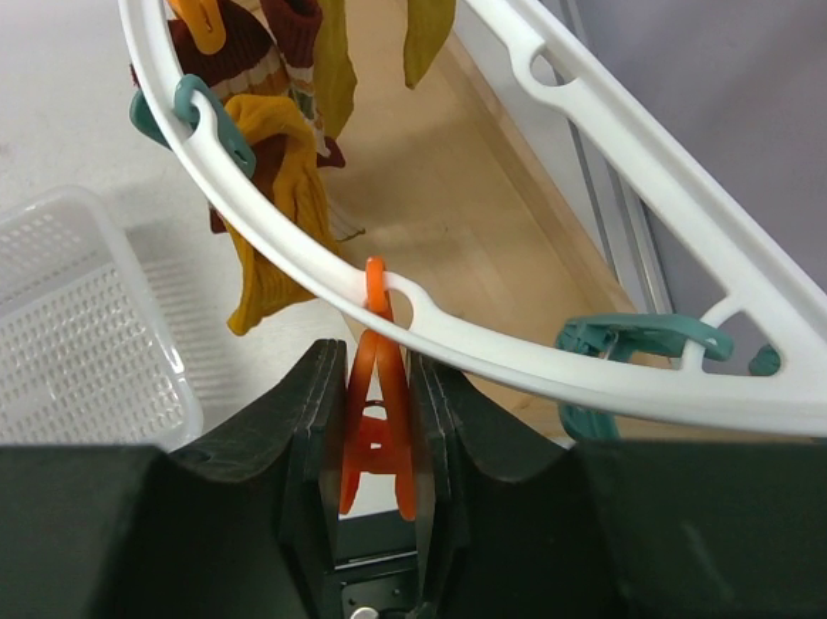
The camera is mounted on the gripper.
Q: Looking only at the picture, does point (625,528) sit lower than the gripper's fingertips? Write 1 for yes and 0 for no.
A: 1
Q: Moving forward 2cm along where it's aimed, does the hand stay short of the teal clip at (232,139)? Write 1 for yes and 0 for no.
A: 1
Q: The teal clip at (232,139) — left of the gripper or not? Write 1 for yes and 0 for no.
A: 1
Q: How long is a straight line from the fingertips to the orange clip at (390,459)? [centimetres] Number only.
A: 3
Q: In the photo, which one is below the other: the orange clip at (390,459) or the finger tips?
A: the orange clip at (390,459)
